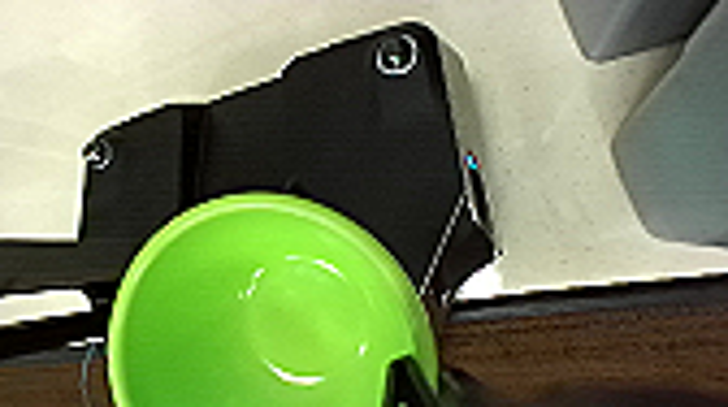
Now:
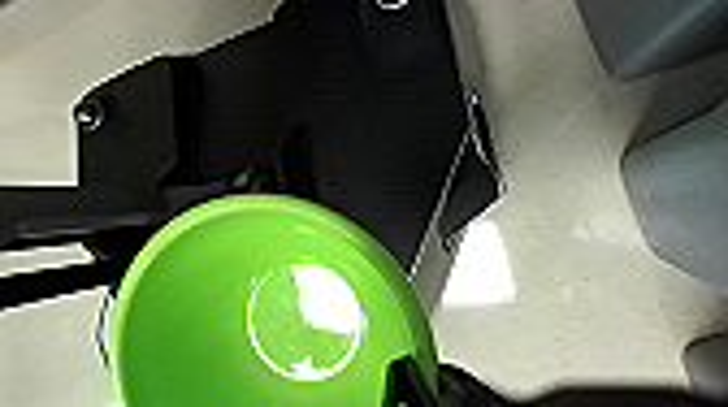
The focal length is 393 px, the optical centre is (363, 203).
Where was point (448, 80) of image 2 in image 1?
[445, 144]
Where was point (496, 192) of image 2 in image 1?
[491, 254]
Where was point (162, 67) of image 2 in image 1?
[172, 114]
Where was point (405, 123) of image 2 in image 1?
[402, 183]
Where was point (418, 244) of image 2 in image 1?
hidden
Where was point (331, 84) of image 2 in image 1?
[333, 141]
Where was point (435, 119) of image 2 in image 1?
[432, 180]
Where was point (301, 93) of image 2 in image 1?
[304, 148]
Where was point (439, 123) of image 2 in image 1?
[436, 185]
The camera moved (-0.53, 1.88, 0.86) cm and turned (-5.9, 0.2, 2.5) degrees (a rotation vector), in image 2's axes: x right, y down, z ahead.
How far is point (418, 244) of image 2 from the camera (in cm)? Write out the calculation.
In image 1: hidden, so can't triangulate
Estimated depth ≈ 42.5 cm
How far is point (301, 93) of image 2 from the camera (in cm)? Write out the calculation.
In image 1: (304, 148)
Lens distortion: small
Corrected for the turn = (304, 148) rotated by (5.9, -0.2, -2.5) degrees = (298, 109)
Parallax in y = 109 − 93 = 16 px
Pixels from centre = 109 − 203 = -94 px
Depth = (focal length × move down − pixels from centre × move ahead) ÷ parallax = (393 × 1.88 − (-94) × 0.86) ÷ 16 = (738.84 − (-80.84)) ÷ 16 = 819.68 ÷ 16 = 51.2 cm
